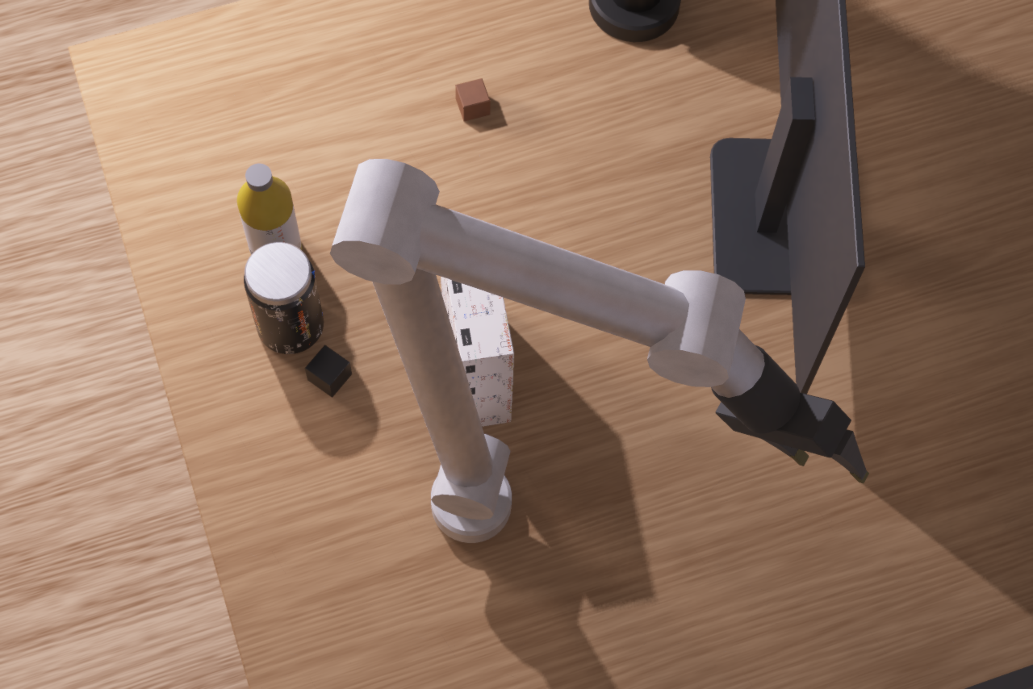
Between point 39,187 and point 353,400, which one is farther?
point 39,187

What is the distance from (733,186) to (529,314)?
0.313 meters

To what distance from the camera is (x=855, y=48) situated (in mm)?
2282

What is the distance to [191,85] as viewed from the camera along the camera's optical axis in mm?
2238

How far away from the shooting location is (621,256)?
7.052 feet

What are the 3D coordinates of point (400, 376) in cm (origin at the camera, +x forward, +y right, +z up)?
(207.7, -14.0, -3.8)

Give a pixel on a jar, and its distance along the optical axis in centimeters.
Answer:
[283,298], 195.0 centimeters

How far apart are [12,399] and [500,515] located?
4.609 ft

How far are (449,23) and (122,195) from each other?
0.487 m

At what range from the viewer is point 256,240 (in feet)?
6.751

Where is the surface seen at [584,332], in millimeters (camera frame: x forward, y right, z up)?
(2106, 83, 14)

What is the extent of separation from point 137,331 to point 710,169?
1330 millimetres

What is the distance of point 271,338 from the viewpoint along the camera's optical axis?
204.5 cm

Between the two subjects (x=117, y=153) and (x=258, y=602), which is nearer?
(x=258, y=602)

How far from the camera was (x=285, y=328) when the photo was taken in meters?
2.012

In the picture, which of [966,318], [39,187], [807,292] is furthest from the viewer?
[39,187]

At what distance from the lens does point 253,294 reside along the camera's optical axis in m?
1.957

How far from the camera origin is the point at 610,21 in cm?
225.3
